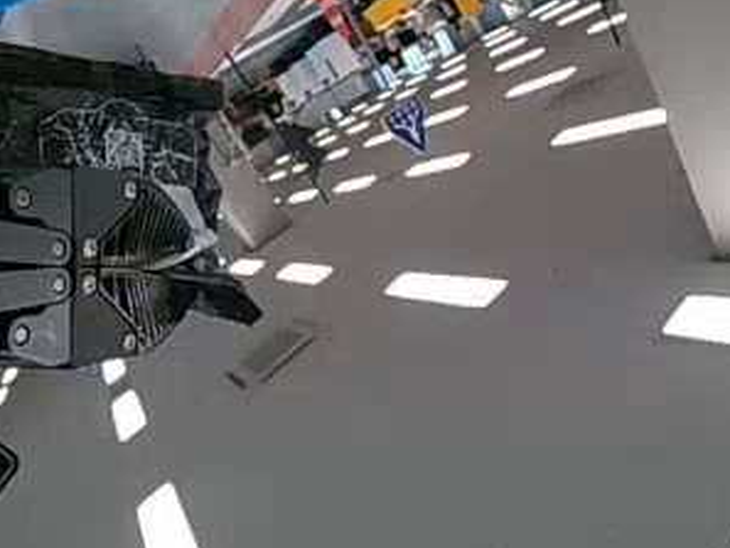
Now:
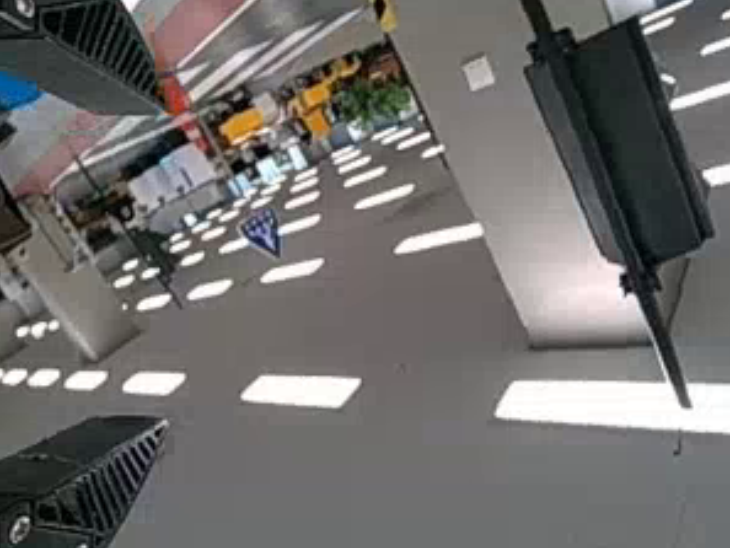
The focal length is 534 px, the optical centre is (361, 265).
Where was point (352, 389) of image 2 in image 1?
[498, 291]
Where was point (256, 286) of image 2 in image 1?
[401, 180]
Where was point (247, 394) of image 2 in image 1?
[390, 289]
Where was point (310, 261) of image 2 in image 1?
[457, 155]
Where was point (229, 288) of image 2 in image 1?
[373, 183]
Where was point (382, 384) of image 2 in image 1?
[529, 287]
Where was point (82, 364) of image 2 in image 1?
[243, 252]
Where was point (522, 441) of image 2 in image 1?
[693, 362]
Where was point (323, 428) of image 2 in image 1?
[463, 330]
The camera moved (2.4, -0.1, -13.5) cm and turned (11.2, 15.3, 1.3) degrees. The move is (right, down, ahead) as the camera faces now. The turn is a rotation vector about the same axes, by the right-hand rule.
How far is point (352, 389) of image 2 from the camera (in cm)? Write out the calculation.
Match in image 1: (498, 291)
Lens distortion: small
With the camera's turn undone = (498, 291) rotated by (-11.2, -15.3, -1.3) degrees = (356, 395)
Parallax in y = 395 - 389 = 6 px, too small to triangulate
Depth by eye: about 355.2 cm
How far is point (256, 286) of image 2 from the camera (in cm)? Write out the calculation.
Match in image 1: (401, 180)
Lens distortion: small
With the camera's turn undone = (401, 180) rotated by (-11.2, -15.3, -1.3) degrees = (256, 286)
Parallax in x = 256 - 256 = 0 px, too small to triangulate
Depth by eye: about 664.8 cm
